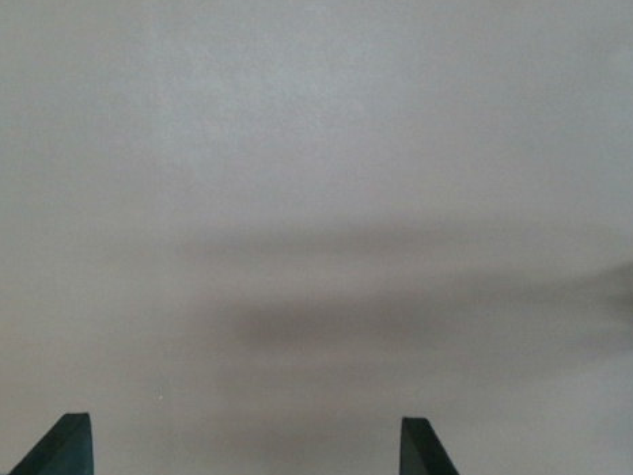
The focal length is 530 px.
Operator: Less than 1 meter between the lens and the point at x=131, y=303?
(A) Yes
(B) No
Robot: A
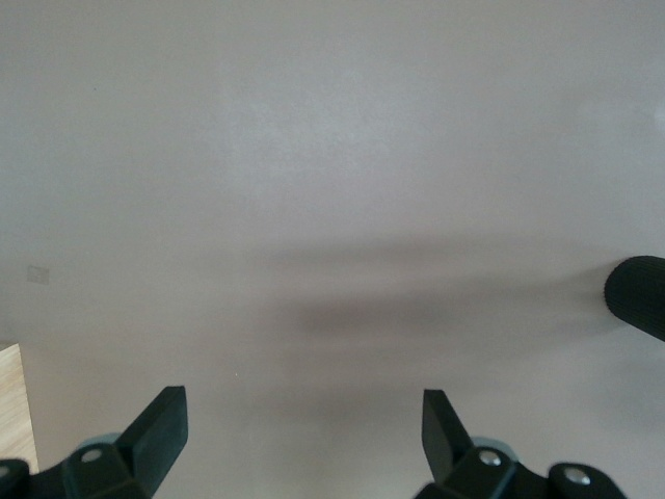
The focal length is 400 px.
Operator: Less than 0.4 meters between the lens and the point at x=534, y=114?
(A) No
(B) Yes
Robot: A
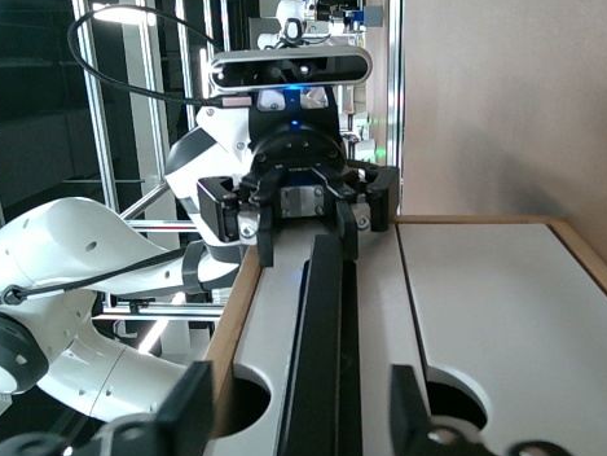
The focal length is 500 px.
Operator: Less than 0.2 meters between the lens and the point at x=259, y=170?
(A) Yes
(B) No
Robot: B
